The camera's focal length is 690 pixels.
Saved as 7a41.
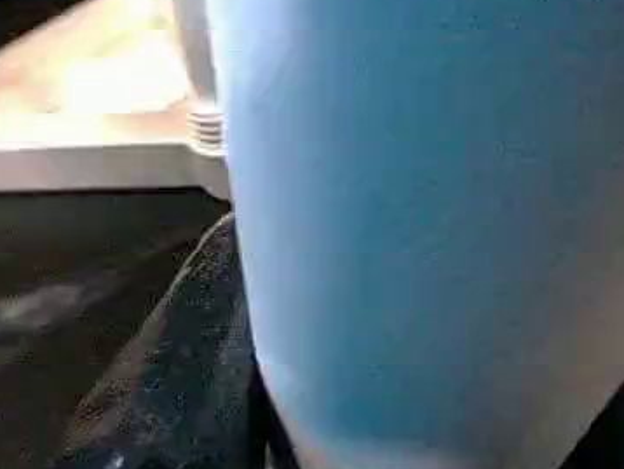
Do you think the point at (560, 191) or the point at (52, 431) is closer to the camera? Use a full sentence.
Between the point at (560, 191) and the point at (52, 431), the one that comes first in depth is the point at (560, 191).
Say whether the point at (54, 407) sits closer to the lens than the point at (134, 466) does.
no
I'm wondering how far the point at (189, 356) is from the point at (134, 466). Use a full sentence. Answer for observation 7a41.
A straight line from the point at (134, 466) to the point at (189, 356) would be 13mm long.
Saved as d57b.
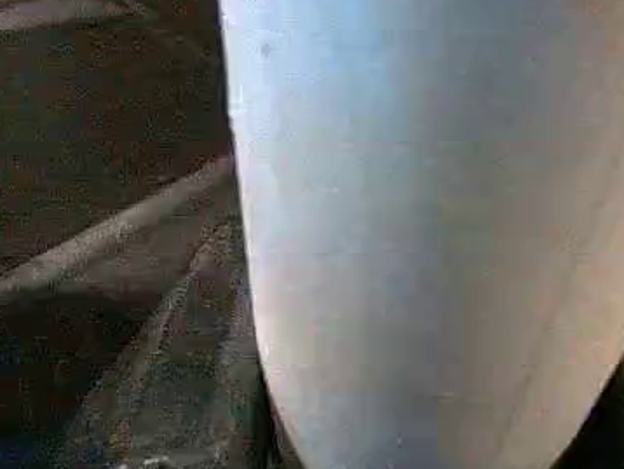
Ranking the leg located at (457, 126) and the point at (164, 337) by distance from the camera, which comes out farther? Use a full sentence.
Given the leg located at (457, 126) and the point at (164, 337), the farther one from the lens is the point at (164, 337).
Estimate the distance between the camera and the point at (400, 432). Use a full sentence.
Judging by eye, the point at (400, 432) is 67mm from the camera.
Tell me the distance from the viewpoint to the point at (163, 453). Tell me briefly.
The camera is separated from the point at (163, 453) by 62mm.
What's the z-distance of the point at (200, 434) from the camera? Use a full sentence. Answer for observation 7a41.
The image puts the point at (200, 434) at a depth of 65mm.
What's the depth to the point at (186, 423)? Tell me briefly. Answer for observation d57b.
Measured from the camera, the point at (186, 423) is 65mm away.
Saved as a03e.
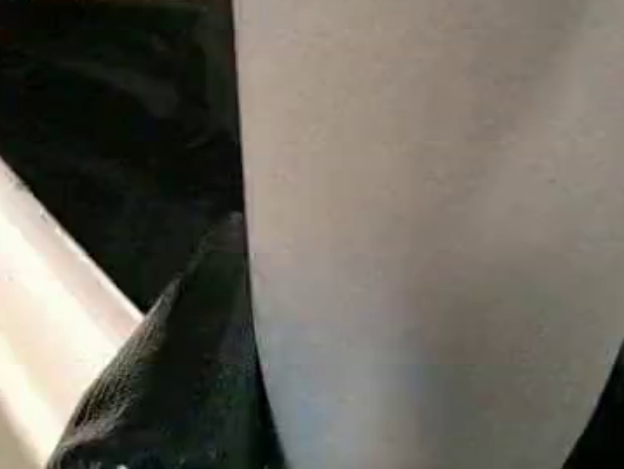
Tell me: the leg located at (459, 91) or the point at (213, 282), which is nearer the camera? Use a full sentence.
Comparing the leg located at (459, 91) and the point at (213, 282), the smaller distance from the camera belongs to the leg located at (459, 91).
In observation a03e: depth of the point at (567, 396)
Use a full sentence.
In camera coordinates, the point at (567, 396) has a depth of 66mm.
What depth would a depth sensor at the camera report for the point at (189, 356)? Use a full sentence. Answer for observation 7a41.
The distance from the camera to the point at (189, 356) is 73mm.
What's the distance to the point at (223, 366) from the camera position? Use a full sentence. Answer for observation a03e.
Looking through the camera, the point at (223, 366) is about 69mm away.
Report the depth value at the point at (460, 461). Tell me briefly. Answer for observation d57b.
The point at (460, 461) sits 70mm from the camera.
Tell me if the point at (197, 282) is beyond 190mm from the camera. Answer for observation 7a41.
no
